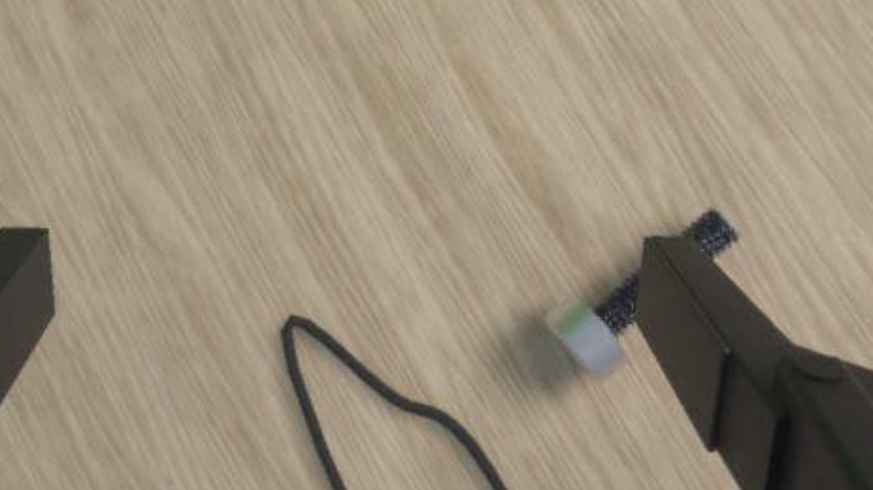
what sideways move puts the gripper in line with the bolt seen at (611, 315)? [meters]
Right 0.092 meters.
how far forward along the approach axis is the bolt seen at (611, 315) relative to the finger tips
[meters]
0.193 meters.
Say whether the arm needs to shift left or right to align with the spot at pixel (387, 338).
Right.
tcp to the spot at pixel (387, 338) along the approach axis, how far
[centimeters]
21.7 centimeters.
